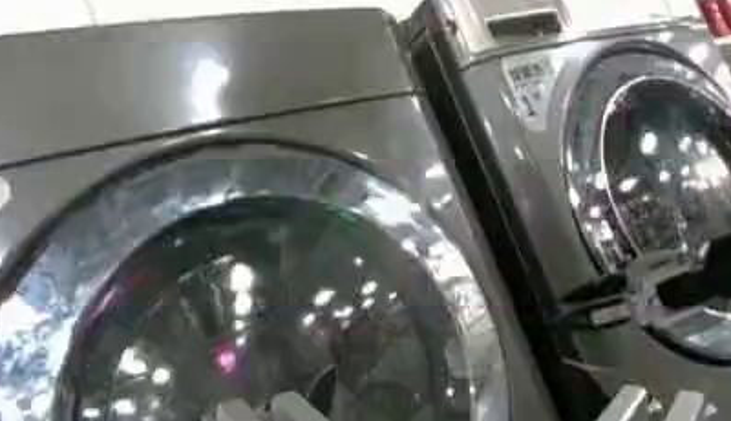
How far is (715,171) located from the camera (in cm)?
108.4

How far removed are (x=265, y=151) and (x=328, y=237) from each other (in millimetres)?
118

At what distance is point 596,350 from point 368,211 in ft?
1.228

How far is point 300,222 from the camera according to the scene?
689mm

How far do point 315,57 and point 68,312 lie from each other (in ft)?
1.344

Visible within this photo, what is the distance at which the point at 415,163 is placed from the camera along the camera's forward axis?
795 millimetres

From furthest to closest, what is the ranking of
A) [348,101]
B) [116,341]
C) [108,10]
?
1. [108,10]
2. [348,101]
3. [116,341]

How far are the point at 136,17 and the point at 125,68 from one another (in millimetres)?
1142

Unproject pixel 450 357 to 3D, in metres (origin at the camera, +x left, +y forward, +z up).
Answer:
(-0.106, 0.730, -0.181)

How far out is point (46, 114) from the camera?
62.5 centimetres

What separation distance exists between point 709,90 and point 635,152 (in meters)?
0.219

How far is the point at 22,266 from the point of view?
570 millimetres

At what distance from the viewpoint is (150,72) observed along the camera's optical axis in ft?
2.230

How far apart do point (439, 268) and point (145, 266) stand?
0.334m

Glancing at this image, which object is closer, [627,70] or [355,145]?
[355,145]

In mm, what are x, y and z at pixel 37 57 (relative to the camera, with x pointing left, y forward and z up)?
(322, 639, 150)

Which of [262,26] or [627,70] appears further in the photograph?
[627,70]

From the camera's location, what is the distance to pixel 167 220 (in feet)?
2.007

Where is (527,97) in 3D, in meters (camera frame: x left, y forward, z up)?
(-0.245, 0.897, 0.169)

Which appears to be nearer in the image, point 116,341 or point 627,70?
point 116,341

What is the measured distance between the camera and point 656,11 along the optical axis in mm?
1100

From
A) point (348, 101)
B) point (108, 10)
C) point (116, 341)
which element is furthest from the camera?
point (108, 10)

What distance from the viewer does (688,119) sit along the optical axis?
1080 mm
